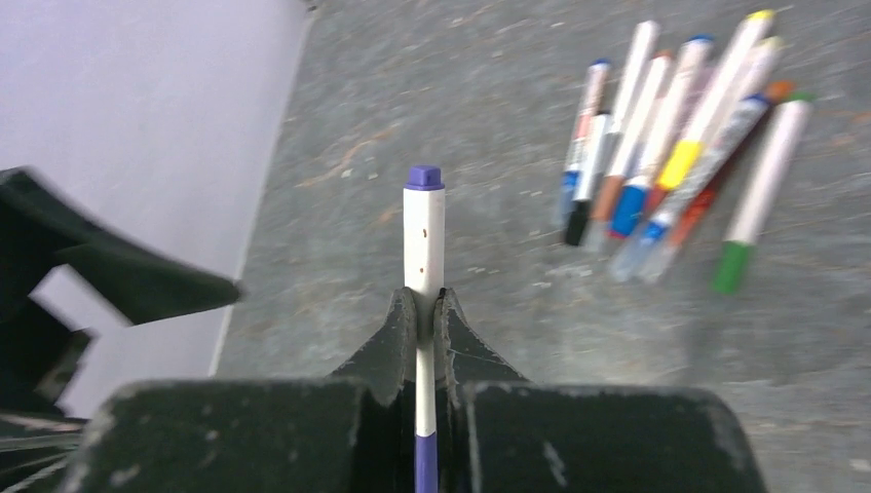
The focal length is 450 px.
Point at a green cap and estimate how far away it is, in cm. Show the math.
Position in the image: (735, 251)
Opposite edges: (725, 292), (738, 243)
Size in pixels = √((738 - 725)² + (292 - 243)²) = 51 px
Actual size ≈ 3.0 cm
Distance from the camera = focal length · actual size / size in pixels = 450 · 3.0 / 51 = 26.5 cm
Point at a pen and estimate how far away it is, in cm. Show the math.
Position in the image: (793, 112)
Opposite edges: (720, 291), (800, 94)
Size in pixels = √((800 - 720)² + (291 - 94)²) = 213 px
Actual size ≈ 12.5 cm
Distance from the camera = focal length · actual size / size in pixels = 450 · 12.5 / 213 = 26.4 cm
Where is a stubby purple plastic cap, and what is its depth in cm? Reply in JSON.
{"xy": [424, 175], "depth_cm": 12.8}
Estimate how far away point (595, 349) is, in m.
0.298
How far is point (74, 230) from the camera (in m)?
0.217
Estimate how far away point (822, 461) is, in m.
0.218
